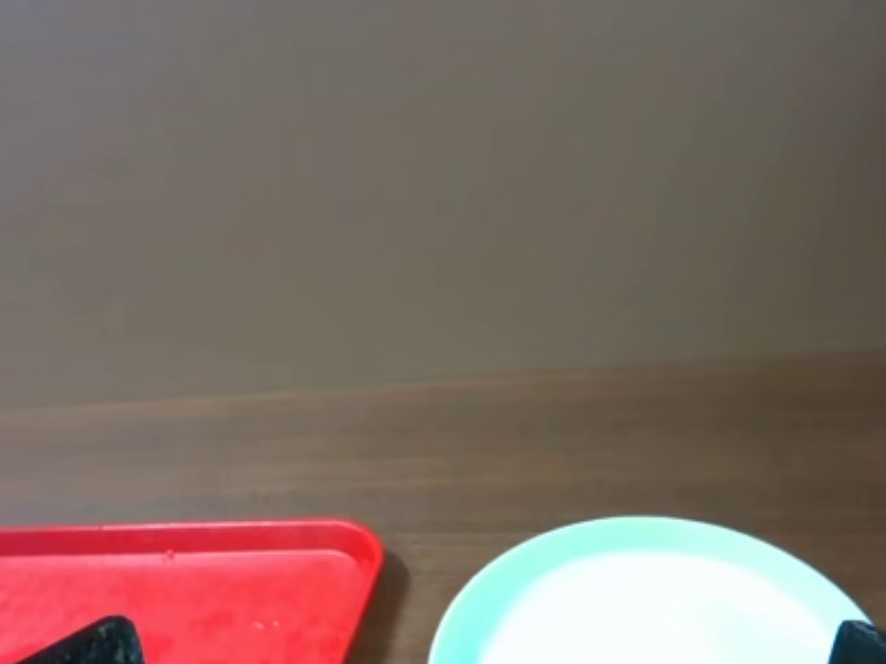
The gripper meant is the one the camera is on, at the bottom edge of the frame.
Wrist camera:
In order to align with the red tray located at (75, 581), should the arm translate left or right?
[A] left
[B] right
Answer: A
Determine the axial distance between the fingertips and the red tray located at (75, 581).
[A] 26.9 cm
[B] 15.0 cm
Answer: A
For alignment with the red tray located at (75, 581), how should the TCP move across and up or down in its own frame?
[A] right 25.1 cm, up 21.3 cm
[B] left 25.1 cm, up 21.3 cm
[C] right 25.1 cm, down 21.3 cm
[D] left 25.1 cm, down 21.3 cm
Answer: D
